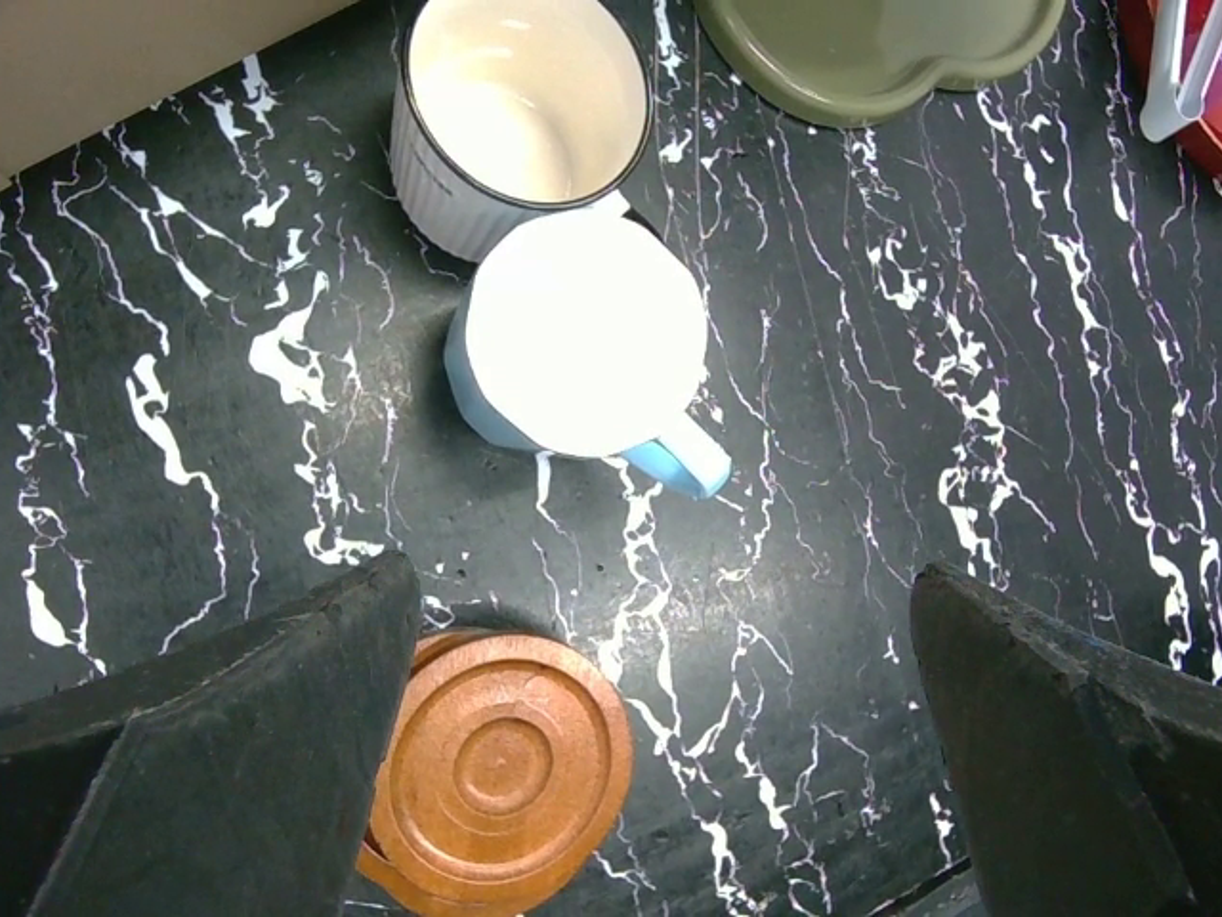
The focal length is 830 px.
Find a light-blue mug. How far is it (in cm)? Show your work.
Location: (573, 362)
Edge pixels: (461, 306), (703, 369)
Size in the image = sqrt((703 - 461)^2 + (369 - 306)^2) = 250 px
Actual size ≈ 8.3 cm
Depth = focal length * actual size / size in the image = 830 * 8.3 / 250 = 27.6 cm
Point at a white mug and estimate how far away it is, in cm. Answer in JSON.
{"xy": [524, 85], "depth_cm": 29.7}
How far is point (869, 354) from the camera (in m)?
0.448
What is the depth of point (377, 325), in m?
0.354
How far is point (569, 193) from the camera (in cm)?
29.6
